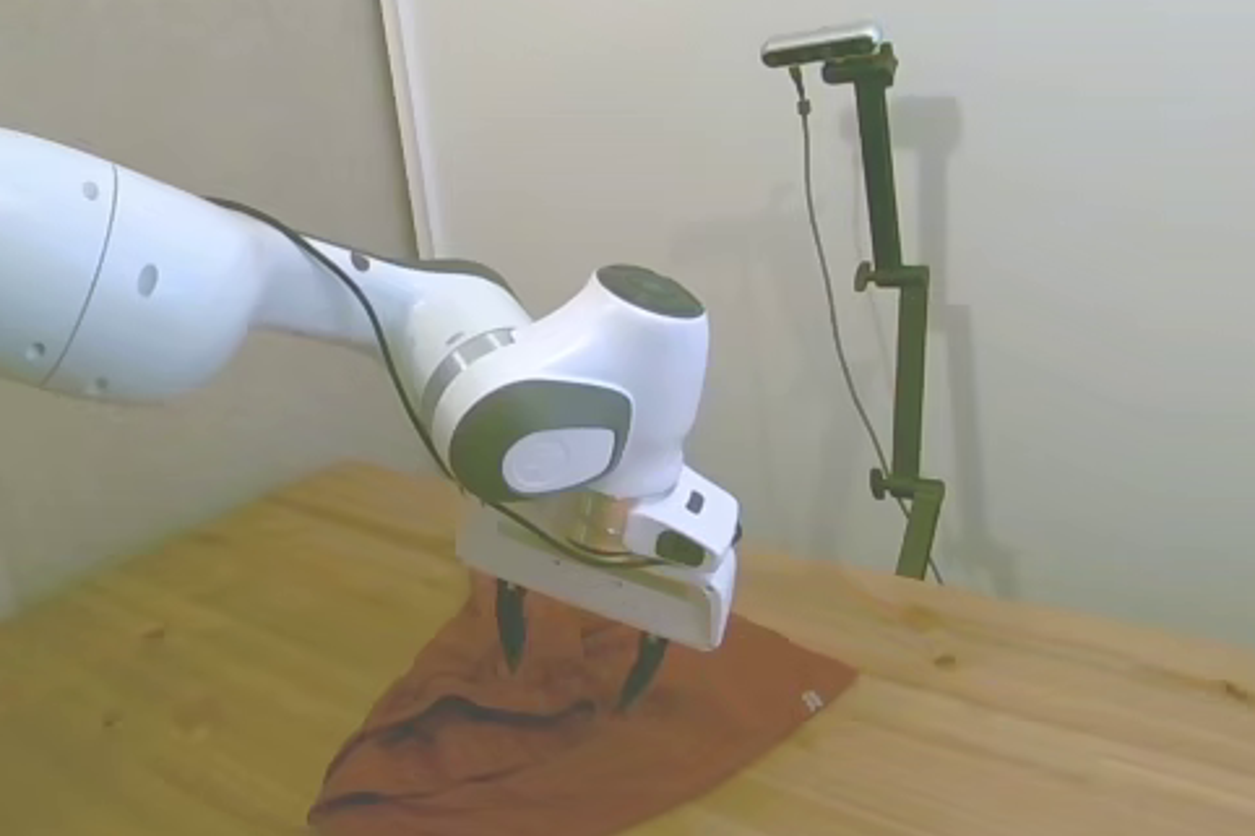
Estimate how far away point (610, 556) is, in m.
0.686
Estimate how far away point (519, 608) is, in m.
0.762
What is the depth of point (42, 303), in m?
0.428
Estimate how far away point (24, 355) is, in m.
0.440
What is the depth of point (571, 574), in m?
0.719
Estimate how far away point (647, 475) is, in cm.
64.3
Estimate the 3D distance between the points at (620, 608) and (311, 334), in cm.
28.7
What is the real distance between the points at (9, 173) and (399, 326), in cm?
27.3
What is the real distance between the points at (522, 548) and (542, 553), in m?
0.016
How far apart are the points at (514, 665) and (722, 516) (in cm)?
22.0
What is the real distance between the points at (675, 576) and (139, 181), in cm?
42.5
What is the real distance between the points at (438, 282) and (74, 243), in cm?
26.6
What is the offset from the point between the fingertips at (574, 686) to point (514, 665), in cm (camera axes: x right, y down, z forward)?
-4.6, -1.6, -0.1
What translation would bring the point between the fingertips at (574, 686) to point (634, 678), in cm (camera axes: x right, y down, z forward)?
4.0, -1.9, -4.2
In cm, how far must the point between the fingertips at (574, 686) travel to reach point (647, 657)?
8.2
